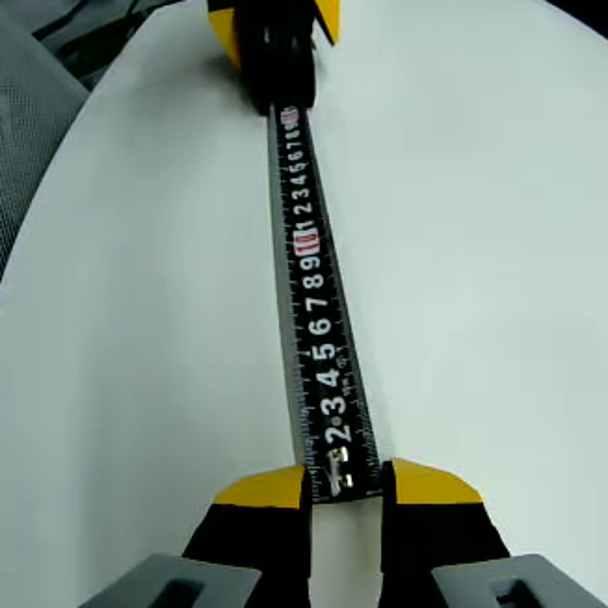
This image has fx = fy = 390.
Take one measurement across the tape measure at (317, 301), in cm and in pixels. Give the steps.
Real size ≈ 2.6 cm
Edges: (280, 309), (342, 296)
Size in pixels = √((342 − 280)² + (309 − 296)²) = 63 px
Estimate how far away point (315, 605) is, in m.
0.097
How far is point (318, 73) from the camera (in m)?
0.270
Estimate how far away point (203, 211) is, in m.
0.195
